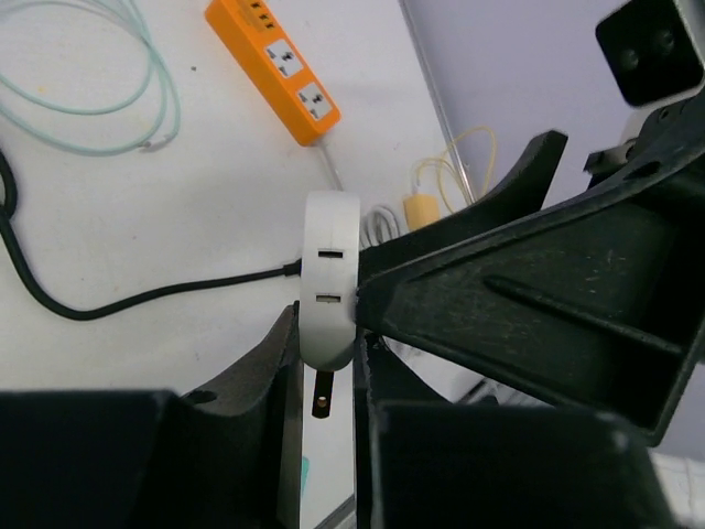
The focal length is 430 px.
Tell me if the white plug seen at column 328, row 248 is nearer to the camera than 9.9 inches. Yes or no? Yes.
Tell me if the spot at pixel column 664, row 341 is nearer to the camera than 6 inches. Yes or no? Yes.
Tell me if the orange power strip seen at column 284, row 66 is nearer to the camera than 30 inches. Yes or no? Yes.
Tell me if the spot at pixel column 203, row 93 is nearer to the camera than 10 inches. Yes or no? No.
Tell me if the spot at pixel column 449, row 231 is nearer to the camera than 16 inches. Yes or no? Yes.
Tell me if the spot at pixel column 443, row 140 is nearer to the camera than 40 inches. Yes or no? Yes.
